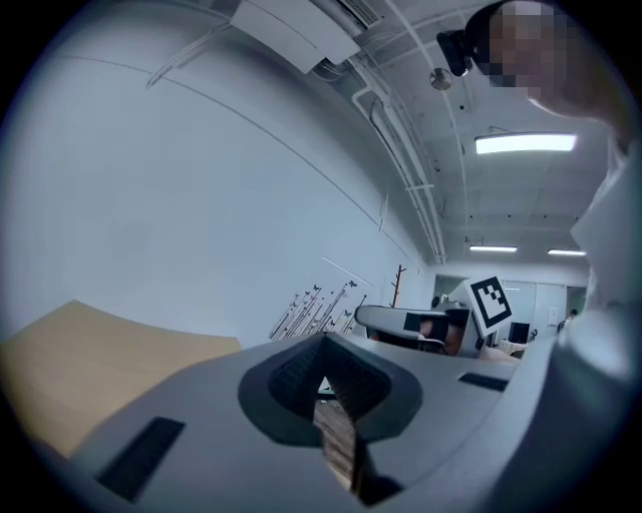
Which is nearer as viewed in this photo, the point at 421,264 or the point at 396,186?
the point at 396,186

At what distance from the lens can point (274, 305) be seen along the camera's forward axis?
3.208 feet

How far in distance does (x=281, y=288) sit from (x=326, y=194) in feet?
2.751

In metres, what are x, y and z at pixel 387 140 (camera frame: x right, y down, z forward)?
(0.655, -1.147, 1.208)

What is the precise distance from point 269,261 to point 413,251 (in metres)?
3.079

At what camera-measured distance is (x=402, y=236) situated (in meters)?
2.458

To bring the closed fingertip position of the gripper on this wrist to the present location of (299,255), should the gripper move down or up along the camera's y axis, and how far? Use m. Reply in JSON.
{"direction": "up", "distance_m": 0.059}

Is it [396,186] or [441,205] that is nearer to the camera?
[396,186]

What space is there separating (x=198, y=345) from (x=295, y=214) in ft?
3.217

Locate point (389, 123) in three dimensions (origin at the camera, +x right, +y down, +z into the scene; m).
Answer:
(0.678, -1.322, 1.136)

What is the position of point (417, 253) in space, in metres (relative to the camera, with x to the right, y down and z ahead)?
(2.278, -0.064, 3.222)

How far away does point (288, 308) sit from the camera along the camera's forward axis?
105.6 centimetres

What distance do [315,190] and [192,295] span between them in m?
1.093

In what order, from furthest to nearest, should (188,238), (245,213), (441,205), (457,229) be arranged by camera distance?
(457,229)
(441,205)
(245,213)
(188,238)

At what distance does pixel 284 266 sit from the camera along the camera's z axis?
1015 millimetres

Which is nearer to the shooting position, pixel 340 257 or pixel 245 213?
pixel 245 213

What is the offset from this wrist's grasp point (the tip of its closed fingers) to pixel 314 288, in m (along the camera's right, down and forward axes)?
(-0.063, 0.204, 1.110)

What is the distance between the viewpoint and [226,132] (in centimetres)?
66.6

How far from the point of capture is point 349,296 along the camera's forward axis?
1553 mm

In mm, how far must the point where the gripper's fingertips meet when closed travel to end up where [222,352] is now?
824

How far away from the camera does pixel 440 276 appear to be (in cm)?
389.7

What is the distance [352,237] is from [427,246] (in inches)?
143.85

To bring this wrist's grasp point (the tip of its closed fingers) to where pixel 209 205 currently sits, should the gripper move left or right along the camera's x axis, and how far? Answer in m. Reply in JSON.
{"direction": "left", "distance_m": 0.607}

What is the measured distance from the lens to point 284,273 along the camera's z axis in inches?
40.09

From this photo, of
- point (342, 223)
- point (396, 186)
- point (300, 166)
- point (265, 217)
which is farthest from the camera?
point (396, 186)

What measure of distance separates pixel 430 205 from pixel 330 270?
1.838 metres

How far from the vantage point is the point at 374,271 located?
1832 millimetres
